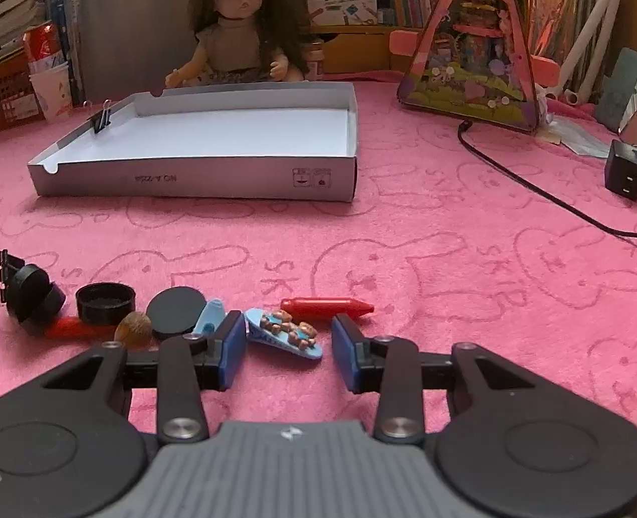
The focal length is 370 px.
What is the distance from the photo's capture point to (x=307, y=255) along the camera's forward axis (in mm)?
225

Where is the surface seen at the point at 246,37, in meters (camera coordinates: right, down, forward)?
(-0.100, -0.316, 0.462)

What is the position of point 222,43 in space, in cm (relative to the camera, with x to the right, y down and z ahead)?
(-13.8, -31.4, 47.0)

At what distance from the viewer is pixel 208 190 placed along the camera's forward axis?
0.268 meters

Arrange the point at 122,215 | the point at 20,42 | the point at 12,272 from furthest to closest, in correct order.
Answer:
1. the point at 20,42
2. the point at 122,215
3. the point at 12,272

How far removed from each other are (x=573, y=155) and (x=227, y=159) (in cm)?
37.5

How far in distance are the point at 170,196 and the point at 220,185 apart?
4.4cm

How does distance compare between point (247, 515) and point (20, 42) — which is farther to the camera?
point (20, 42)

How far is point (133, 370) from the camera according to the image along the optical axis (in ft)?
0.281

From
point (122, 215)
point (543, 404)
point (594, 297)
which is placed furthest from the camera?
point (122, 215)

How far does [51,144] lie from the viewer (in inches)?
16.19

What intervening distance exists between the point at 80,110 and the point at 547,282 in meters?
0.702

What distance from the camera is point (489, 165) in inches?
12.59

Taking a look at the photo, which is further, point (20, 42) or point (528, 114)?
point (20, 42)

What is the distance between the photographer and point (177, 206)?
0.267 metres

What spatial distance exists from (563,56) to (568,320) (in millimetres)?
603

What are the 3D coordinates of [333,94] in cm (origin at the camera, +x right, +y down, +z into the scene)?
(2.0, -20.0, 42.4)

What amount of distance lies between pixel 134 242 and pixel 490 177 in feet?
0.963

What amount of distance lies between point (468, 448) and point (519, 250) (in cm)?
20.7

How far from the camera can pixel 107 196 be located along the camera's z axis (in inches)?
10.95

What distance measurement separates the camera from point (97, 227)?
0.246 m

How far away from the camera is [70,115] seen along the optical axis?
51.7cm

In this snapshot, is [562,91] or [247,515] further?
[562,91]
